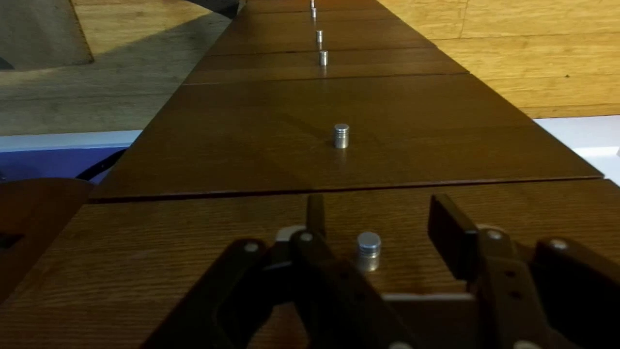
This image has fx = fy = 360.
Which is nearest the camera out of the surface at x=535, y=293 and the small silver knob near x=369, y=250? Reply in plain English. That's the surface at x=535, y=293.
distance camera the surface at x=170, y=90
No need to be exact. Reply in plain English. Approximately 46 inches.
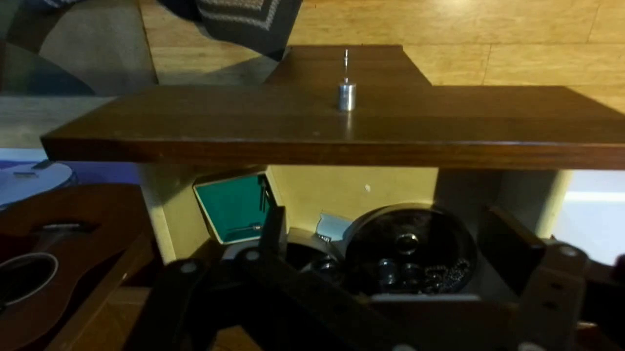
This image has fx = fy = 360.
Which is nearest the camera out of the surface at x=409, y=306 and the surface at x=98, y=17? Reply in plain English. That's the surface at x=409, y=306.
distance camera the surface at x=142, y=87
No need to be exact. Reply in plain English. Approximately 51 inches.
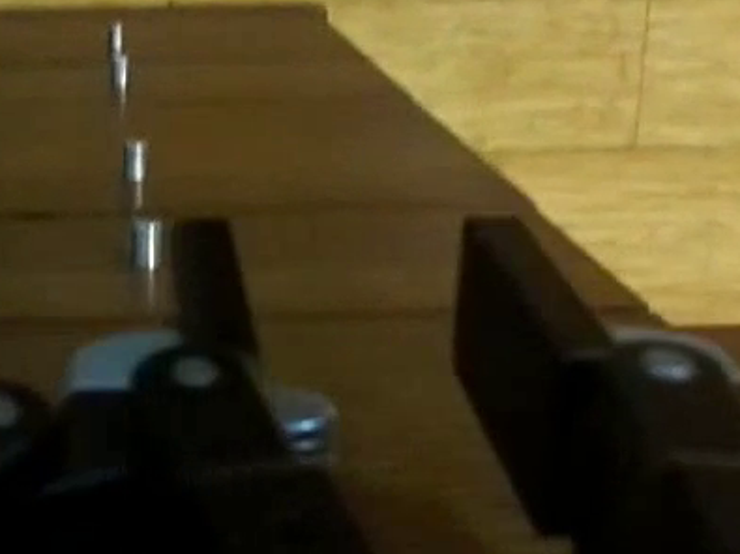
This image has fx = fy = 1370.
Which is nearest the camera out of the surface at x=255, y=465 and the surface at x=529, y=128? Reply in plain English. That's the surface at x=255, y=465.
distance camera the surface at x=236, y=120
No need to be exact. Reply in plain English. Approximately 29 inches.
